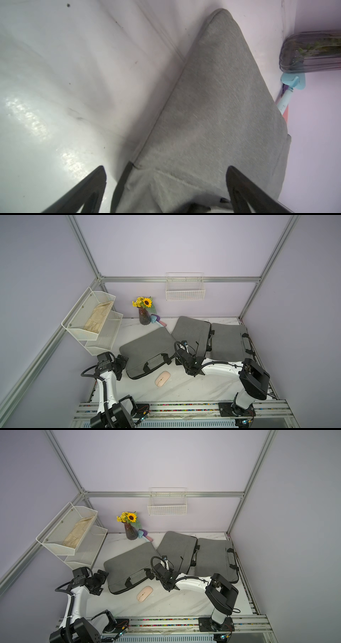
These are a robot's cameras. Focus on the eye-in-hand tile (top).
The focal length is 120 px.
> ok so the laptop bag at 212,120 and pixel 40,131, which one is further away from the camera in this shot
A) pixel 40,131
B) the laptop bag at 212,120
B
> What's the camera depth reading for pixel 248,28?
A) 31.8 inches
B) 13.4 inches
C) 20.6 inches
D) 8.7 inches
D
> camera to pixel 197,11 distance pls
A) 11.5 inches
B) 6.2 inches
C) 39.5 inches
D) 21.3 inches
B
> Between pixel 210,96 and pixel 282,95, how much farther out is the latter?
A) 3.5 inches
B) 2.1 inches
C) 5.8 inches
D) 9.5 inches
D
